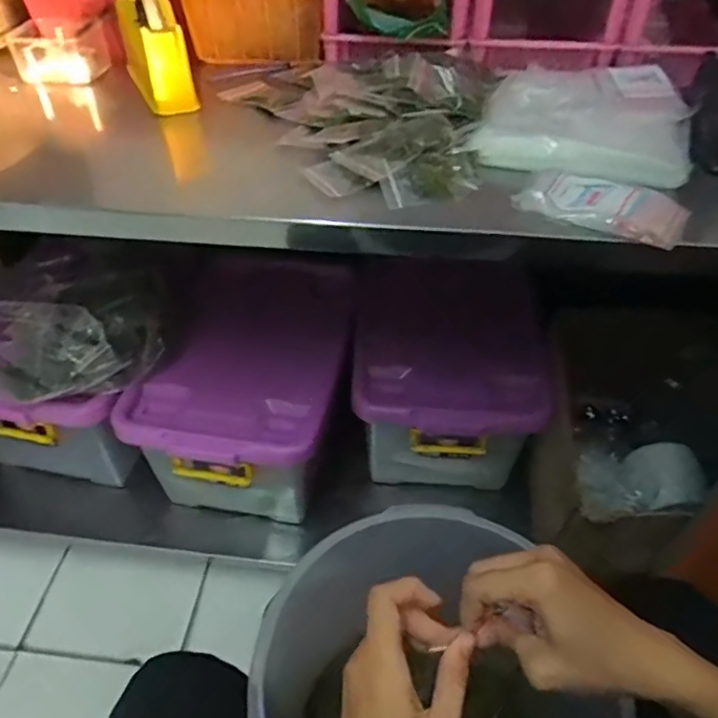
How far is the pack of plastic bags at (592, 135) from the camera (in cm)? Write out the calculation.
Edge pixels: (468, 141), (691, 169)
True size ≈ 26.5 cm
Size in pixels = √((691 − 468)² + (169 − 141)²) = 225 px
Focal length ≈ 590 px
Depth = focal length × true size ÷ size in pixels = 590 × 26.5 ÷ 225 = 69.5 cm
